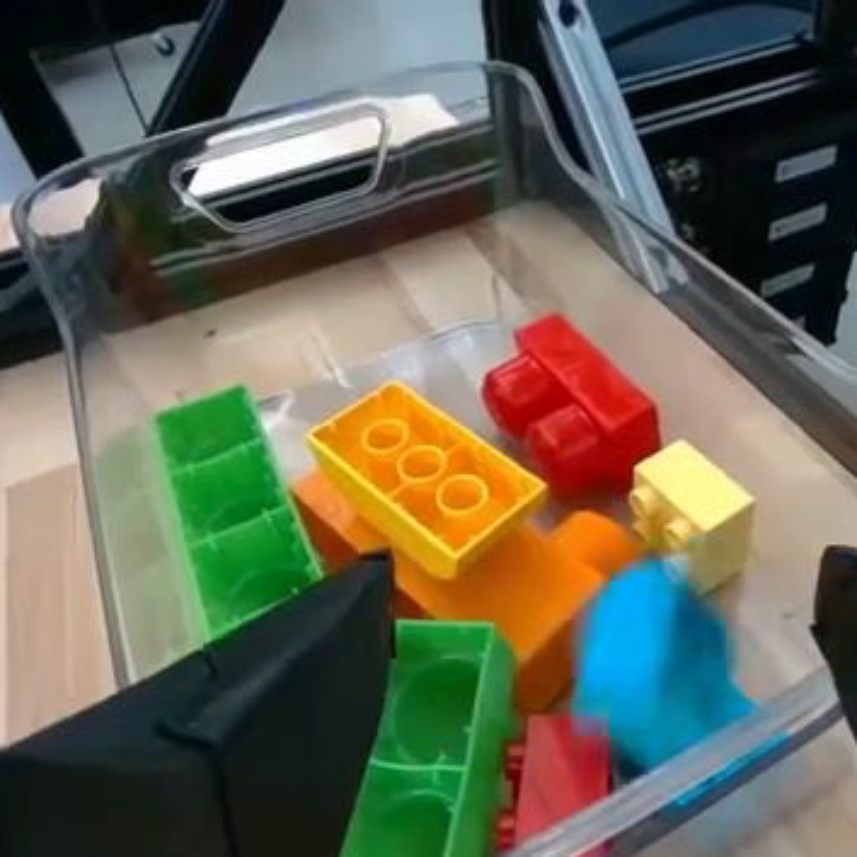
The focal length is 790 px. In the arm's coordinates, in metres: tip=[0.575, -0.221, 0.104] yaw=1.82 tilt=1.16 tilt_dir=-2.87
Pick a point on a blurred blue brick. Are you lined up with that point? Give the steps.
Blurred blue brick: at (654, 652)
Spot straight below the gripper: (616, 811)
Gap right in the image ≈ 0.011 m
Gap up in the image ≈ 0.030 m
Image right, in the arm's axes = (cos(yaw), sin(yaw)) = (cos(1.82), sin(1.82)) = (-0.247, 0.969)
Image up, in the arm's axes = (-sin(yaw), cos(yaw)) = (-0.969, -0.247)
Move = gap right × image right + gap up × image up = 0.011 × (-0.247, 0.969) + 0.030 × (-0.969, -0.247) = (-0.032, 0.003) m
New position = tip + move = (0.575, -0.221) + (-0.032, 0.003) = (0.543, -0.218) m
Distance to move = √((-0.032)² + 0.003²) = 0.032 m
Lined up (within 0.02 m)? 0.032 ≥ 0.02, so no
